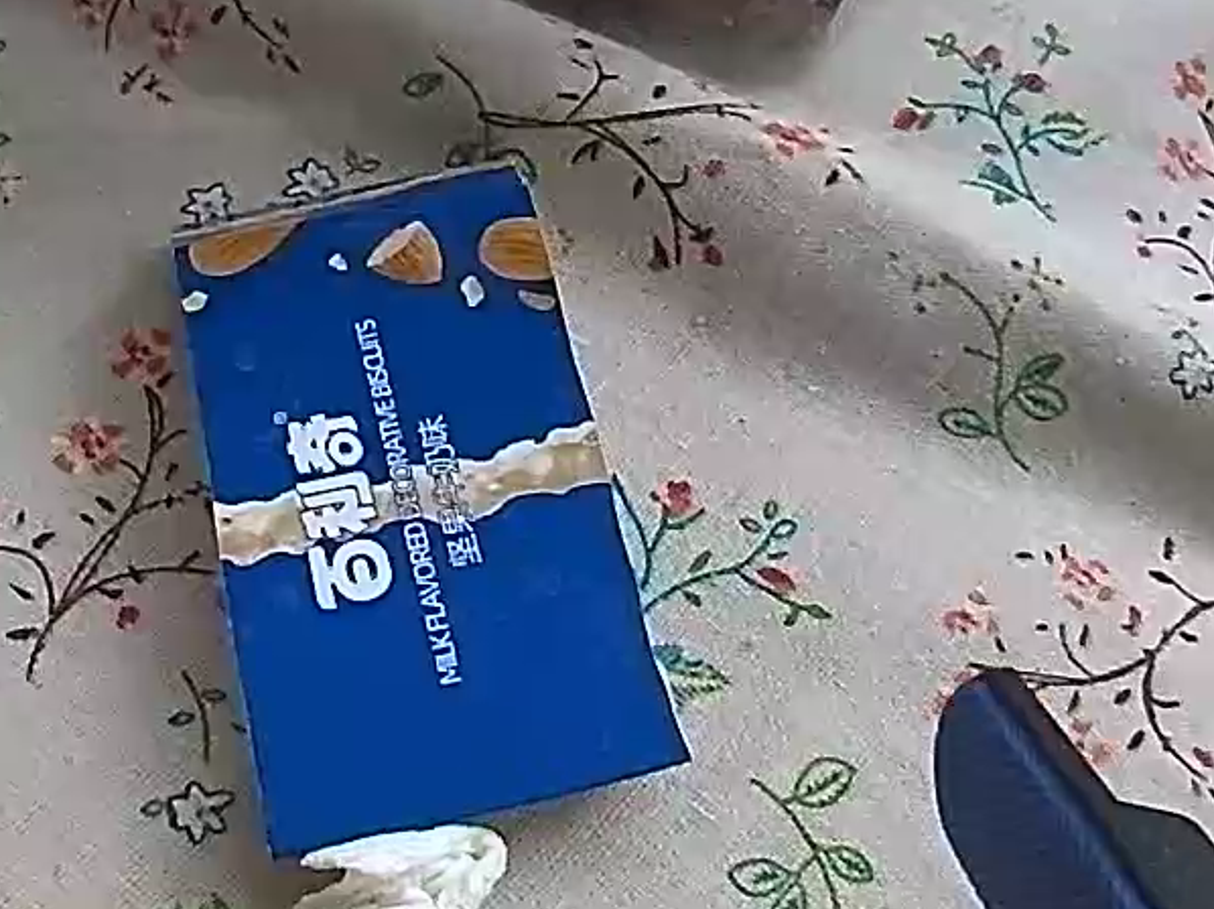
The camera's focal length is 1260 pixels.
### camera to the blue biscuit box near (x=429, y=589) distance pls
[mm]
160mm.

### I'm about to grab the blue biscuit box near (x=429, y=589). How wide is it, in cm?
Best guess: 5.3cm.

